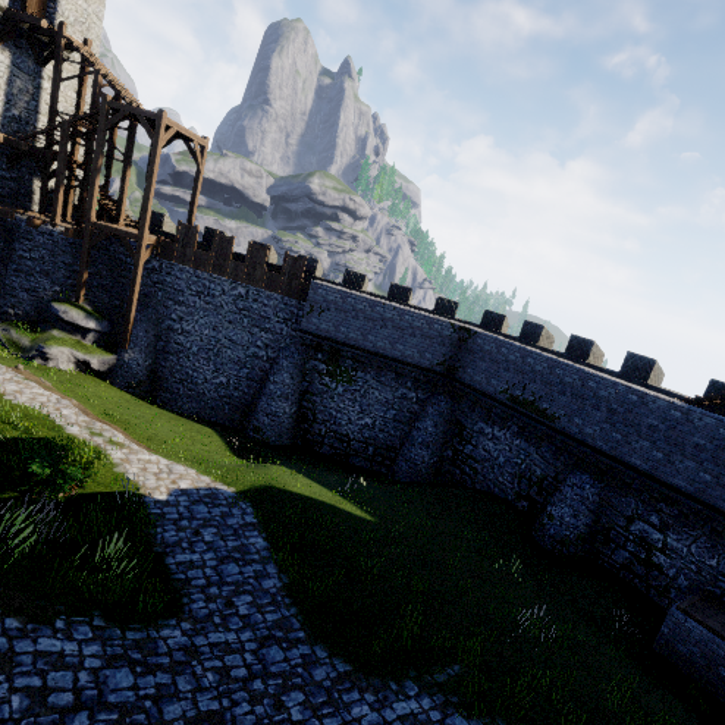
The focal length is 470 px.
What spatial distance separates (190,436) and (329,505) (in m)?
9.67

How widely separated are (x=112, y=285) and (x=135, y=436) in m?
11.5

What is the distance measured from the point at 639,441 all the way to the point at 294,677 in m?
13.2

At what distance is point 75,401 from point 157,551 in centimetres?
1081

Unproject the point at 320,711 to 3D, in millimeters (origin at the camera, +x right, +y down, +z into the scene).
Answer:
(-737, 6378, 8335)

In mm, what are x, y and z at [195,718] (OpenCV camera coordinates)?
(-2664, 5775, 7544)

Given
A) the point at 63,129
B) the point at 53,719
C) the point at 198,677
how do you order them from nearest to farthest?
the point at 53,719 < the point at 198,677 < the point at 63,129

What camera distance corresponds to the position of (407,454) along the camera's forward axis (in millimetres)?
23437

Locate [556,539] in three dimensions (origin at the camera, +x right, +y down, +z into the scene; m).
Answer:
(7.28, 6.62, 16.63)

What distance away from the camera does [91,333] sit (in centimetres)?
2619

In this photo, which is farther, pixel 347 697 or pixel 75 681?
pixel 347 697

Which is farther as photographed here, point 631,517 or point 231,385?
point 231,385

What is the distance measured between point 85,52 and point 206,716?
1282 inches

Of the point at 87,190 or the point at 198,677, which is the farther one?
the point at 87,190

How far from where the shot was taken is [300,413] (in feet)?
85.2

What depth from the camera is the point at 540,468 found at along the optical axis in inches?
750

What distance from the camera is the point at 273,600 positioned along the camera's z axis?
35.7 feet

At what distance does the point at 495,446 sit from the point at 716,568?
9384mm

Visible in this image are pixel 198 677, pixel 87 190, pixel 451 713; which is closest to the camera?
pixel 198 677

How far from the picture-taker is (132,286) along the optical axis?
84.1 ft

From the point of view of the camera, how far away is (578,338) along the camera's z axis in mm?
22381

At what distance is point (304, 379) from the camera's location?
84.1 ft

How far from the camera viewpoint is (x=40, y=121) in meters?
29.7
